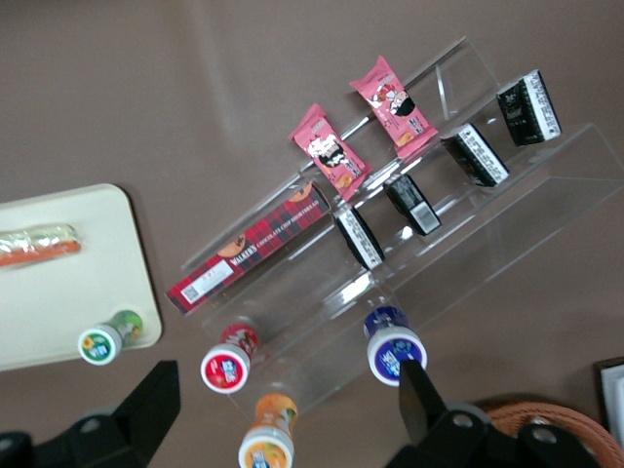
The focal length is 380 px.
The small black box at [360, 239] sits 0.432 metres from the camera.
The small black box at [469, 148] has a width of 0.040 metres.
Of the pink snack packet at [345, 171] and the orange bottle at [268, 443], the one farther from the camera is the pink snack packet.
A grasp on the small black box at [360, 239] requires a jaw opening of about 0.032 metres.
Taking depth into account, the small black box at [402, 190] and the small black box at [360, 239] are 0.072 metres apart.
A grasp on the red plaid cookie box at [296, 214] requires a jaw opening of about 0.041 metres.
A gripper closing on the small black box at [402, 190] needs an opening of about 0.032 metres.
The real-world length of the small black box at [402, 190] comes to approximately 0.075 metres.
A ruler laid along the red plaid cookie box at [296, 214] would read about 0.237 metres.
